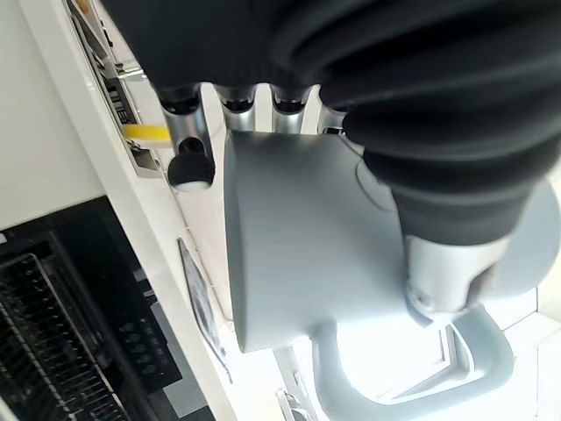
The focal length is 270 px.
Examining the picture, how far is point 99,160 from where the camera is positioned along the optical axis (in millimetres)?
394

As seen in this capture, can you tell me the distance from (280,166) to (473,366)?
9.6cm

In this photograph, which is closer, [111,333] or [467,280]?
[467,280]

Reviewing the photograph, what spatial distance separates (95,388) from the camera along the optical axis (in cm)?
44.6

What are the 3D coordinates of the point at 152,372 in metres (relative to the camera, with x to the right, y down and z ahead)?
(-0.250, 0.274, 0.511)

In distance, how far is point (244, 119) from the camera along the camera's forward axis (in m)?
0.13

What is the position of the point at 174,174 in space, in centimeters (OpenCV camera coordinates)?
(-4.5, -2.1, 11.1)

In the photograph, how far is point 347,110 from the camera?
0.219ft

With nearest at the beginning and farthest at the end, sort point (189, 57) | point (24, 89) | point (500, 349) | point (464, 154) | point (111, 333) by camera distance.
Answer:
point (464, 154), point (189, 57), point (500, 349), point (24, 89), point (111, 333)

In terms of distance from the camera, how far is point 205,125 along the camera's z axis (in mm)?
123

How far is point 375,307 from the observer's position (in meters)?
0.09

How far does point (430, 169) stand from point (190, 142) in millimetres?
98

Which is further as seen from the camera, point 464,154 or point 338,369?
point 338,369

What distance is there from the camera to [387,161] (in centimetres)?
6.3

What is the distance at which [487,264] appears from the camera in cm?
7.0

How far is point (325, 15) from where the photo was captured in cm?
4.6

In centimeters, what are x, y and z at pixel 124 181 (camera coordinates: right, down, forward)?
(-24.1, -6.7, 41.0)

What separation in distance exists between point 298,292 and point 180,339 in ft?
1.55

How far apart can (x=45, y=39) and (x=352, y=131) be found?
487 mm

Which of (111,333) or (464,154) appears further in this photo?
(111,333)

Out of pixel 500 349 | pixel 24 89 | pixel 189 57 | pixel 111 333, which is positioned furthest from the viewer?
pixel 111 333

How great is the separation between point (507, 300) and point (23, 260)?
0.58 meters
